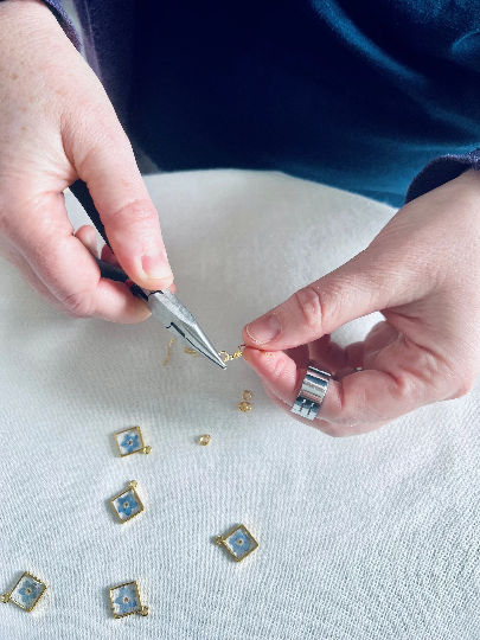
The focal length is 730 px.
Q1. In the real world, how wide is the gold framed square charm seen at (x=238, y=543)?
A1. 1.4 cm

